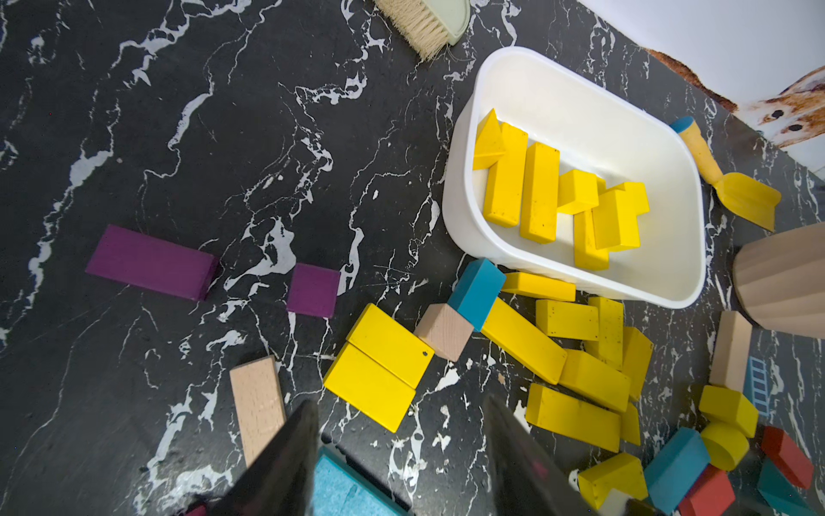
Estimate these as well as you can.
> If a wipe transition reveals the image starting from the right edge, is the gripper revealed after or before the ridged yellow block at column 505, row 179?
After.
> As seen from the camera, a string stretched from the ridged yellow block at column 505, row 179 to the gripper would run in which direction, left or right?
Left.
